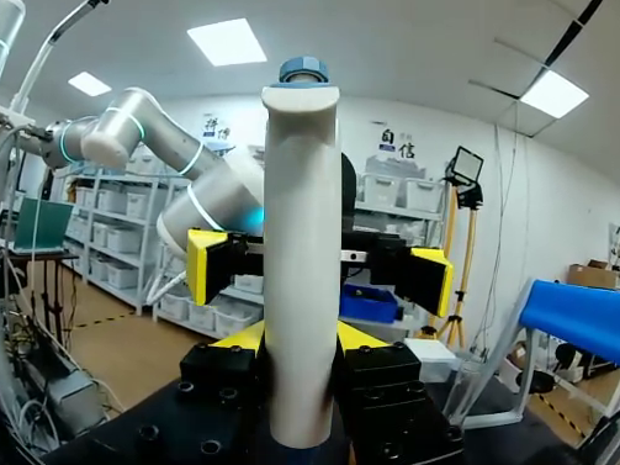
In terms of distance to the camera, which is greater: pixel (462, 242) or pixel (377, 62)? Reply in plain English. I think pixel (462, 242).
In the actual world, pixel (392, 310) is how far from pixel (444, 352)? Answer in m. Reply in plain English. approx 1.27 m
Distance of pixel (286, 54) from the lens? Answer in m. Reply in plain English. 1.95 m or so.
